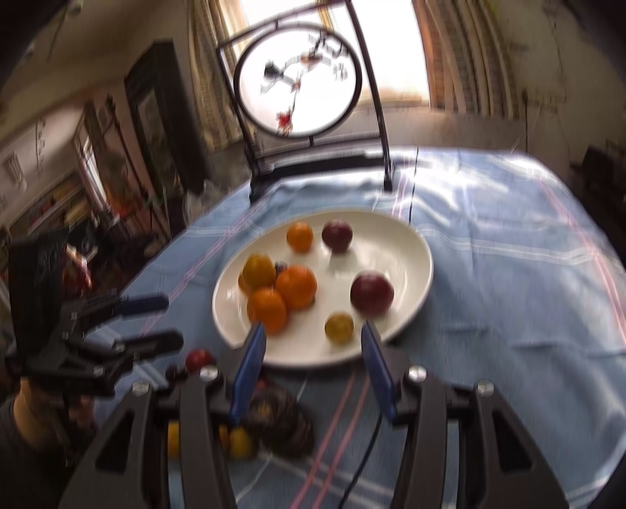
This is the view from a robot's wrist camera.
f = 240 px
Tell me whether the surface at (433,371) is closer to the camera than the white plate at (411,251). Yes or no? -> Yes
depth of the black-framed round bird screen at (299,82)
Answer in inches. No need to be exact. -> About 17 in
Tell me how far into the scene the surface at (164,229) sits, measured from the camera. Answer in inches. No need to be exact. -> About 77 in
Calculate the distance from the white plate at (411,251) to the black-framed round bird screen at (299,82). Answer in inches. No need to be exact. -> About 18 in
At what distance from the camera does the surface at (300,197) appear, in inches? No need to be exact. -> About 21 in
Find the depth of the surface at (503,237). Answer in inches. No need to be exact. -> About 11 in
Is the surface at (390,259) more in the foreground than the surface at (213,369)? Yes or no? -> No
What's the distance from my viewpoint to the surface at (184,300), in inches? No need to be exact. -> About 13 in
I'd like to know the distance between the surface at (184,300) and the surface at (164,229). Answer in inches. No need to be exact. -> About 81 in
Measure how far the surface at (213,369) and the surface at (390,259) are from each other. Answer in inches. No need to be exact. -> About 10 in
